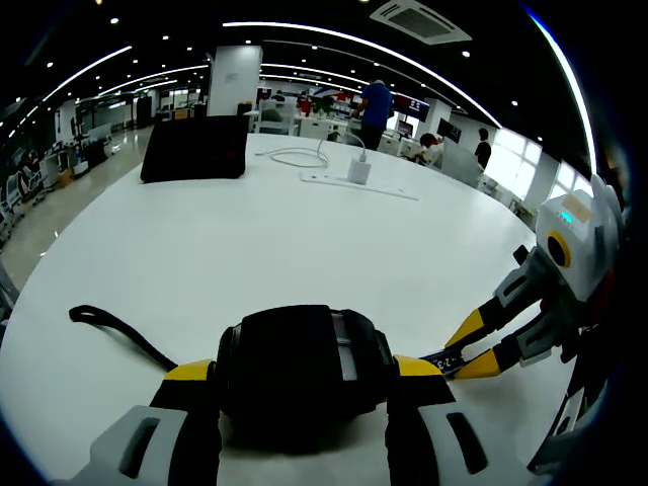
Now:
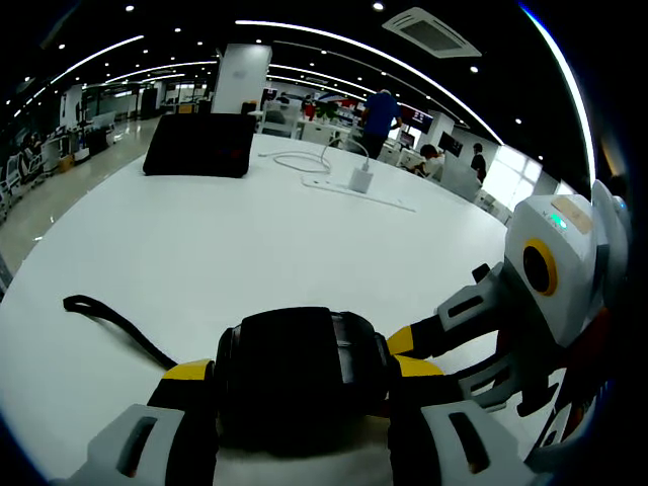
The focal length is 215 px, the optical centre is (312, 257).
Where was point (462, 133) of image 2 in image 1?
[459, 118]
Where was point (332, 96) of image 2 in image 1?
[327, 91]
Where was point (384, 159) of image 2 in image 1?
[383, 150]
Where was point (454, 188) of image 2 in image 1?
[455, 175]
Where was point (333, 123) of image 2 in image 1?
[330, 117]
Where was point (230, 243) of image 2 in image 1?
[229, 244]
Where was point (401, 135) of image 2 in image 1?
[399, 124]
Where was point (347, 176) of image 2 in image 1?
[345, 169]
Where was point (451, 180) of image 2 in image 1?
[452, 167]
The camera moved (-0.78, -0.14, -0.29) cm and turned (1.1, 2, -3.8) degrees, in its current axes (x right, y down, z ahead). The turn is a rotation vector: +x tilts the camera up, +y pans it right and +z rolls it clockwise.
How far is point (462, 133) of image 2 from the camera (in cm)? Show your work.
In image 1: (459, 118)
Lens distortion: too large to triangulate
Estimated depth: about 457.8 cm
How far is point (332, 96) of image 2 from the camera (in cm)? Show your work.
In image 1: (327, 91)
Lens distortion: too large to triangulate
Estimated depth: about 481.1 cm
